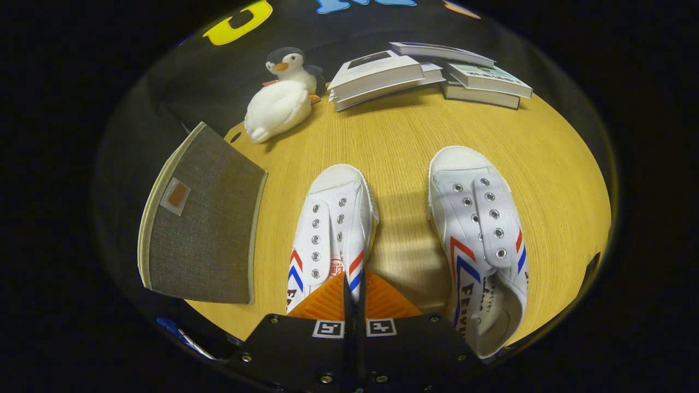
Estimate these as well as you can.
Input: Depth-wise, the point at <207, 202> or the point at <247, 206>: which comes first?
Output: The point at <207, 202>.
Input: How far off is the point at <230, 201> from whoever took this picture, in mm?
Output: 212 millimeters.
Input: Please tell me the depth of the point at <362, 141> as seen from the camera. (in mm)
Output: 266 millimeters.
Input: The point at <276, 246> — depth, in mm?
Output: 237 millimeters.
